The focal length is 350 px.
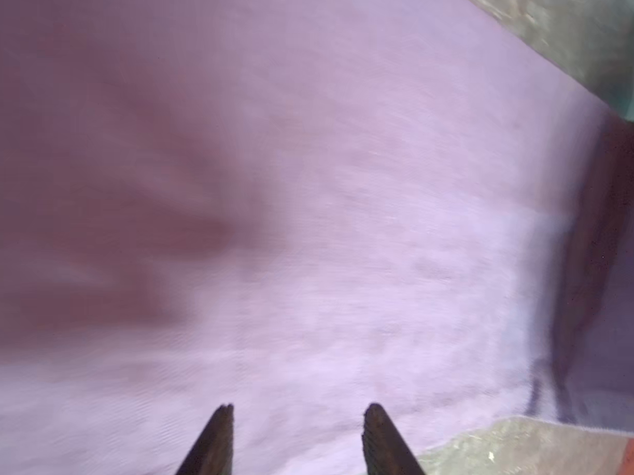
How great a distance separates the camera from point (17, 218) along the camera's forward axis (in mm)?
93

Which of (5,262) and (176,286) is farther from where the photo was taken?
(176,286)

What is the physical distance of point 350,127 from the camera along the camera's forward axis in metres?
0.143

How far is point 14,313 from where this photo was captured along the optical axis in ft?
0.319

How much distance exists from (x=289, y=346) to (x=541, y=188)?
7.90 inches

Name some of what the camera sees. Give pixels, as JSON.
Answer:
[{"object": "cloth", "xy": [290, 186]}]

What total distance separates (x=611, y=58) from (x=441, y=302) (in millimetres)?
240

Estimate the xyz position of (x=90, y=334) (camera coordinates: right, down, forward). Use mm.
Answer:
(-73, 29, 110)

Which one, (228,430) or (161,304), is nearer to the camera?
(228,430)

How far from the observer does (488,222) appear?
209mm

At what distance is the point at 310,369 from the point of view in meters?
0.156

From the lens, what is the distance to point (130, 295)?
0.375 feet

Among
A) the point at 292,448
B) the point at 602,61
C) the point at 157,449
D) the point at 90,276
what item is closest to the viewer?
the point at 90,276

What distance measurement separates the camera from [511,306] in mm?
250

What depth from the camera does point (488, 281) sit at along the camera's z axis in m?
0.221

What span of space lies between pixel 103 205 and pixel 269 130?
60 millimetres

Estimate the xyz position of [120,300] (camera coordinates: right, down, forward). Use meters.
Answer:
(-0.065, 0.019, 0.113)

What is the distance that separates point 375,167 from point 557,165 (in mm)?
175
